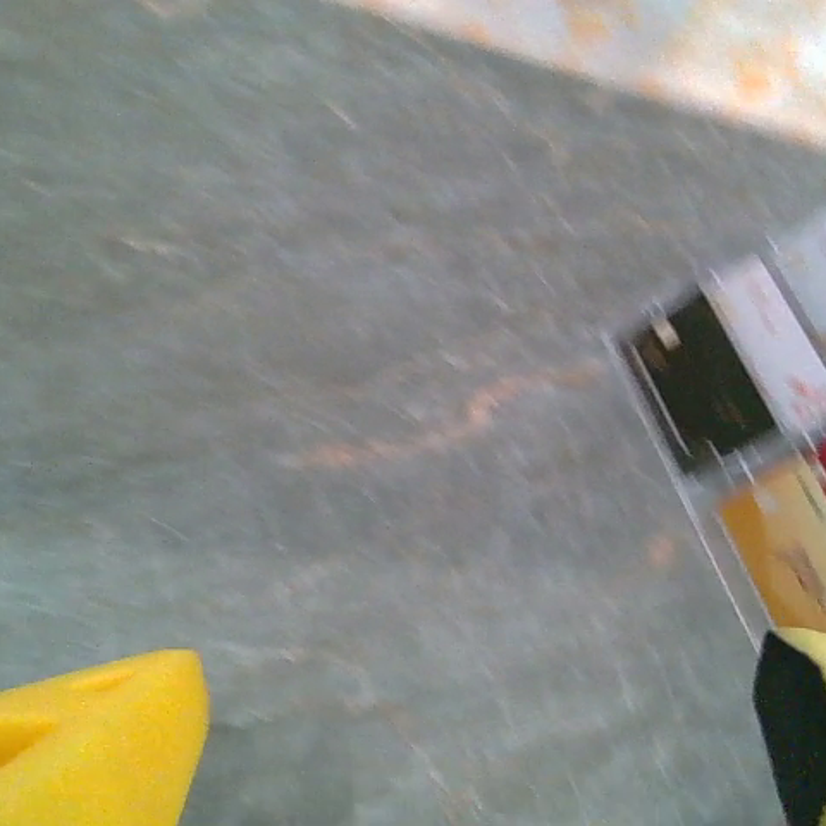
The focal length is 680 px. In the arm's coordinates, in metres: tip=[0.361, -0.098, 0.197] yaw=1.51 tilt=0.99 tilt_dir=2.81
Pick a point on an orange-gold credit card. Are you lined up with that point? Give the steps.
Orange-gold credit card: pixel (813, 580)
Going straight down, the gripper lands at: (294, 728)
Offset right in the picture ≈ 0.228 m
Offset up in the picture ≈ 0.064 m
Picture right, in the arm's axes = (cos(yaw), sin(yaw)) = (cos(1.51), sin(1.51)) = (0.061, 0.998)
Picture up, in the arm's axes = (-sin(yaw), cos(yaw)) = (-0.998, 0.061)
Move = offset right × picture right + offset up × picture up = 0.228 × (0.061, 0.998) + 0.064 × (-0.998, 0.061) = (-0.050, 0.231) m
New position = tip + move = (0.361, -0.098) + (-0.050, 0.231) = (0.311, 0.133) m
Length of the move = √((-0.050)² + 0.231²) = 0.236 m
Lined up (within 0.02 m)? 0.236 ≥ 0.02, so no
